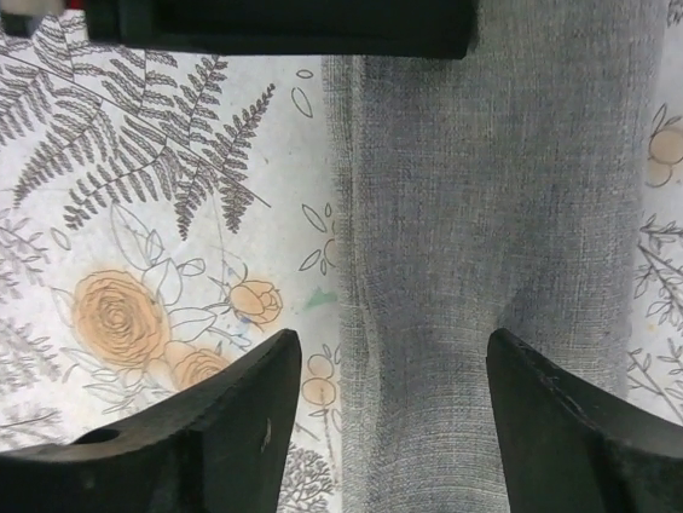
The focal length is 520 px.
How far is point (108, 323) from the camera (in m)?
0.196
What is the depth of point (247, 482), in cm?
9.8
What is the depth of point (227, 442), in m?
0.087
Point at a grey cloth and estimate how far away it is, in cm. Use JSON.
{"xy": [491, 153], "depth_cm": 14.7}
